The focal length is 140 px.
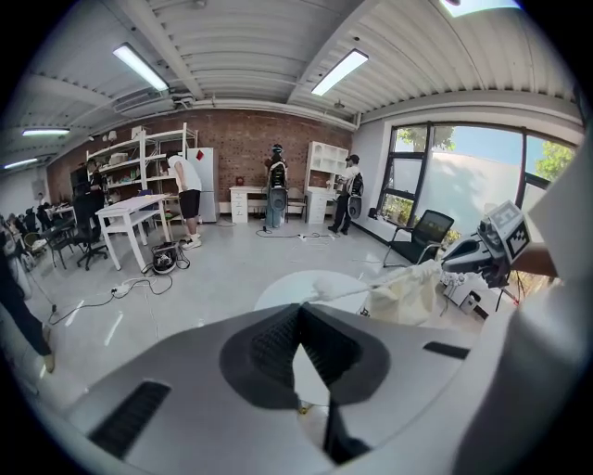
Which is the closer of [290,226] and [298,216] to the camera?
[290,226]

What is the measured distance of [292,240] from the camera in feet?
7.63

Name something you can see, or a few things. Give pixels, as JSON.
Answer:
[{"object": "cream cloth bag", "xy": [410, 295]}, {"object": "drawstring", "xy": [357, 289]}]

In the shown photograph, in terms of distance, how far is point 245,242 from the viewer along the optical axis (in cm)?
208.5

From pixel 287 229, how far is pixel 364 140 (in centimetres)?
284.5

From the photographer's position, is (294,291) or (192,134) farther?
(192,134)

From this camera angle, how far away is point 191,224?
1694 millimetres

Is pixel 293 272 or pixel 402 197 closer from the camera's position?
pixel 293 272

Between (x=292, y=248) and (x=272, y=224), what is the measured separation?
89.4 centimetres

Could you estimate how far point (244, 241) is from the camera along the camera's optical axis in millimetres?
2114

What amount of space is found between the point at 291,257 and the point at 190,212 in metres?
1.52

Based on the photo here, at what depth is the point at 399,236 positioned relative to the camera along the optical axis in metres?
2.28

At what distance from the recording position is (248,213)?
333.0 centimetres

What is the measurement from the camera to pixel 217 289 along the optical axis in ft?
3.88

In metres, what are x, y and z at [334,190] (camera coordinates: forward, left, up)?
(3.457, -0.947, 1.211)

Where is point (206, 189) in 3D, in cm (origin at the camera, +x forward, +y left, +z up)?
(229.6, 173.1, 90.3)

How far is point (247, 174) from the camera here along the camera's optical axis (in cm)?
293.1

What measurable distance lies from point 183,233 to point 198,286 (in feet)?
4.94
